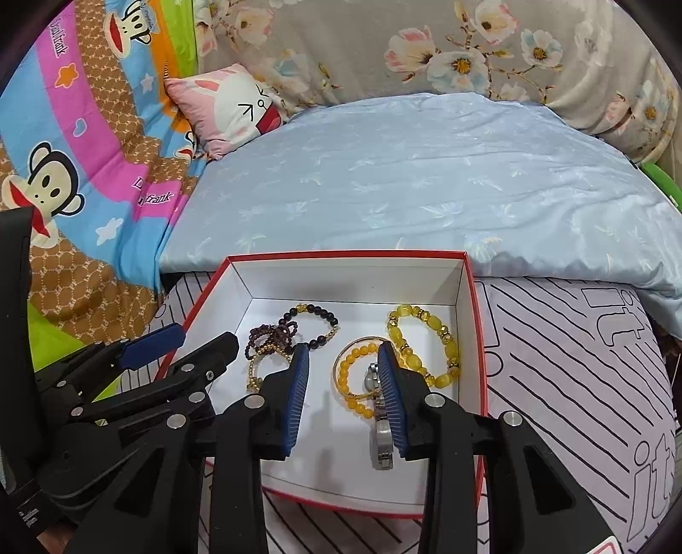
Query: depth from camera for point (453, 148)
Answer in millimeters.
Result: 414 mm
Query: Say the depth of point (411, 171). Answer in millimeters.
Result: 365 mm
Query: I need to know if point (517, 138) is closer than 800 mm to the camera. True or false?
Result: True
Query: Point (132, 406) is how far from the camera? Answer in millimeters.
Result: 68 mm
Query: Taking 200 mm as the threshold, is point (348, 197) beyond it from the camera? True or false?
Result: True
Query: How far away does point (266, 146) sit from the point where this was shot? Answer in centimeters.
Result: 61.9 cm
